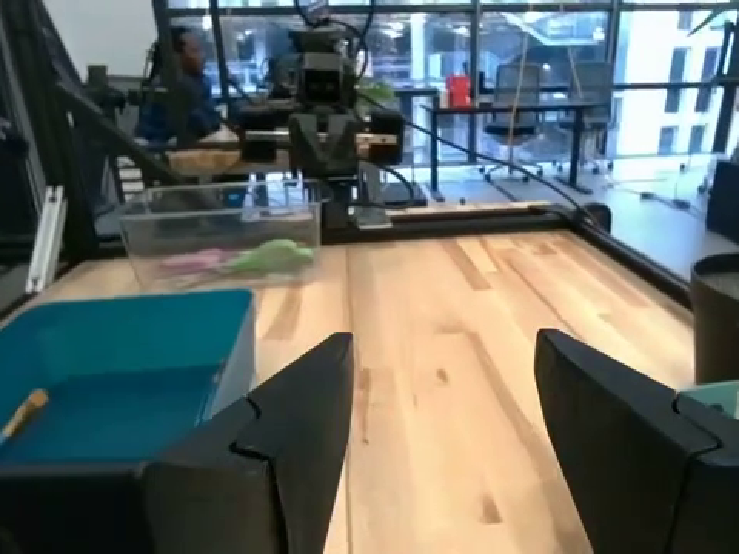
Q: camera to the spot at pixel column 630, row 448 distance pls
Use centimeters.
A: 6.8 cm
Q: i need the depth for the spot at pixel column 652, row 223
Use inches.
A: 140.7 in
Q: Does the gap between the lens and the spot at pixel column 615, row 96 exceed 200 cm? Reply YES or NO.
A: YES
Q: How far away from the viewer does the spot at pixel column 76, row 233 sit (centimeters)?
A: 72.7 cm
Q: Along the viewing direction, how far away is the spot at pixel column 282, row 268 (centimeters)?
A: 63.1 cm
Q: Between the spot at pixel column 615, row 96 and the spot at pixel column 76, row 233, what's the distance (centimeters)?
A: 526.0 cm
